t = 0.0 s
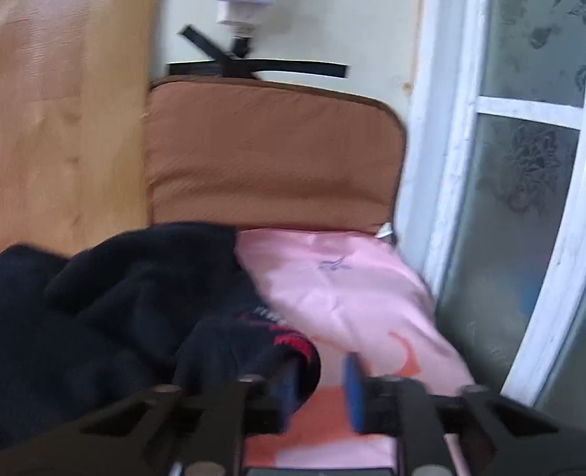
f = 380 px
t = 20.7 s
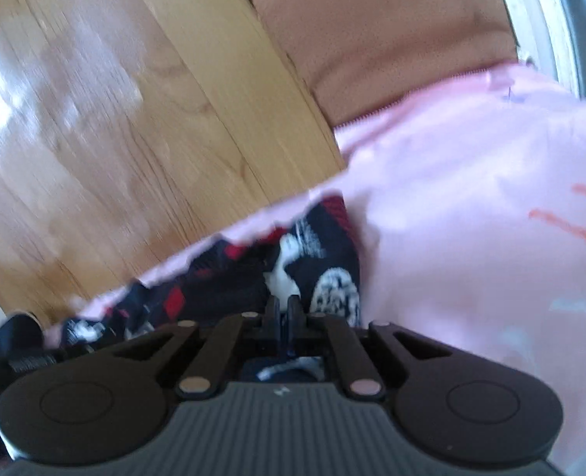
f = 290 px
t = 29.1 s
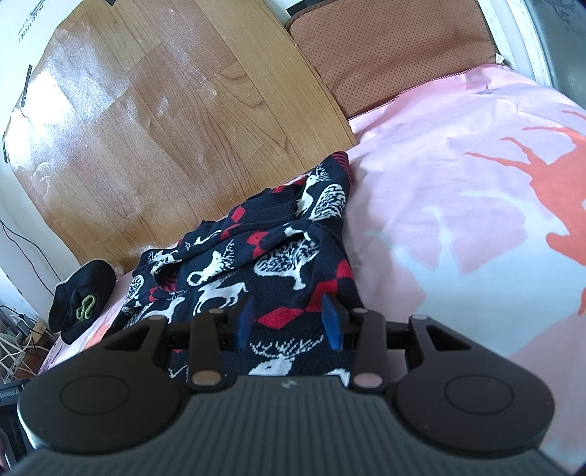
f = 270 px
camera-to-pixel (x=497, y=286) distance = 4.0 in
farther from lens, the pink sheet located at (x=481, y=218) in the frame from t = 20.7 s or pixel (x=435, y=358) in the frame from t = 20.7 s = The pink sheet located at (x=481, y=218) in the frame from t = 20.7 s
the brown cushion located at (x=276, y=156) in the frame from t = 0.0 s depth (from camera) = 17.8 in
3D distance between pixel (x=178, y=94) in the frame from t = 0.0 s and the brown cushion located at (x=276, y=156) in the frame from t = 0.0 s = 5.5 in
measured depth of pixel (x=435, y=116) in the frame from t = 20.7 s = 10.1 in
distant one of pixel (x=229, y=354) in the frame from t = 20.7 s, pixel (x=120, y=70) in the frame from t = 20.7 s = Pixel (x=120, y=70) in the frame from t = 20.7 s
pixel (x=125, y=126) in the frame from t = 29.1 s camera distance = 15.0 in
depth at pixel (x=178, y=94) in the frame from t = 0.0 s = 15.9 in
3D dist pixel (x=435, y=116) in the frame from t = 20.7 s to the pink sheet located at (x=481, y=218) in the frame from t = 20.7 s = 6.2 in
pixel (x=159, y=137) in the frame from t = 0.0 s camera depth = 16.3 in
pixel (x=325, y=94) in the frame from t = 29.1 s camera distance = 13.4 in
